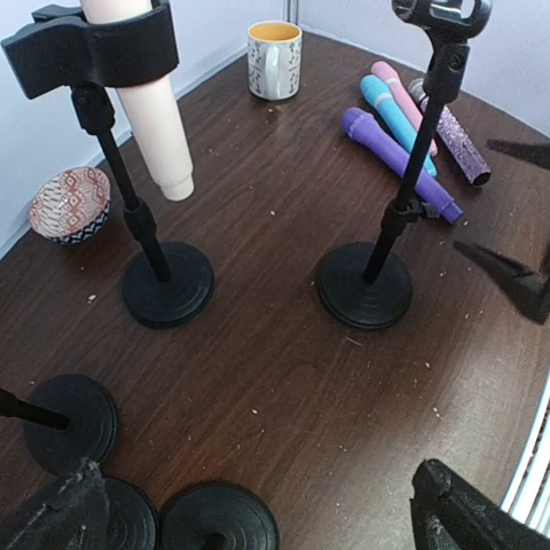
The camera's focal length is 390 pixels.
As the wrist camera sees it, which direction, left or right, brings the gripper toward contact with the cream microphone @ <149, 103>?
left
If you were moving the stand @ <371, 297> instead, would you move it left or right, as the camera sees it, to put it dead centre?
left
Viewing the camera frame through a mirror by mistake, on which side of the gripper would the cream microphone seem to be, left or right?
right
